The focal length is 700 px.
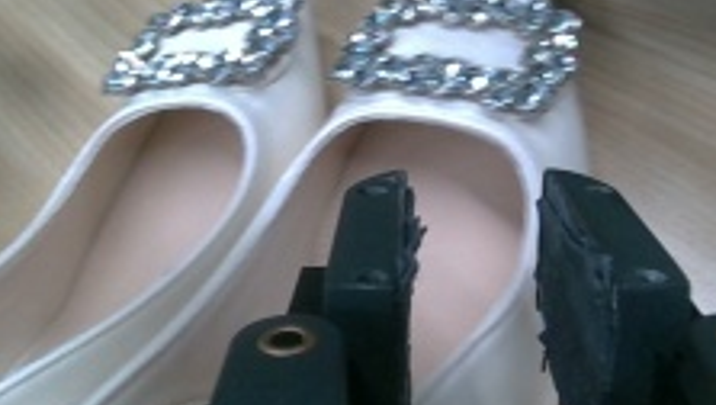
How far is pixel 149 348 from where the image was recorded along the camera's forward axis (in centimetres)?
14.7

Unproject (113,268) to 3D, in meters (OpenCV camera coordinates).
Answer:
(-0.074, 0.020, 0.222)

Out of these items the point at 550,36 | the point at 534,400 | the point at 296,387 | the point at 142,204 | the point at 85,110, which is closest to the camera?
the point at 296,387

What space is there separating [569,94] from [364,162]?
0.200 ft

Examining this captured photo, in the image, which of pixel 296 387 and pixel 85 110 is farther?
pixel 85 110

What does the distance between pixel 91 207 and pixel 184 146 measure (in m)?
0.033

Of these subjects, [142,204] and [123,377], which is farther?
[142,204]

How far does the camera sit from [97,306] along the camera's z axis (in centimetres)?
21.8

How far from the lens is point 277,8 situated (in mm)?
198

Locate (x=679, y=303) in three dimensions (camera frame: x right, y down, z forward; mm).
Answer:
(34, 11, 72)

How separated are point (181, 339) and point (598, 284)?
0.326 feet

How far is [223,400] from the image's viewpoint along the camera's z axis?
0.213ft

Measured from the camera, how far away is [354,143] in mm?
189

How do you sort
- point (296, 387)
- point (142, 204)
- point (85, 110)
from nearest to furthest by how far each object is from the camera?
1. point (296, 387)
2. point (142, 204)
3. point (85, 110)

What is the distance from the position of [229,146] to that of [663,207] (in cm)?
13.1

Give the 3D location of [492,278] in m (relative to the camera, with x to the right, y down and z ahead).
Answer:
(0.036, 0.020, 0.182)

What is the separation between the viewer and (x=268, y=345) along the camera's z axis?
0.241 ft

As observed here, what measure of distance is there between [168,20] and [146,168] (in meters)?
0.047

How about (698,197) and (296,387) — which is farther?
(698,197)

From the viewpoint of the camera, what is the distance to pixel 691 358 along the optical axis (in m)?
0.069

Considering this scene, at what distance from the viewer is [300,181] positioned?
17.6 cm

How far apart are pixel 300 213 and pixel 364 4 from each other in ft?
0.321

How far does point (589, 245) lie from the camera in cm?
8.2
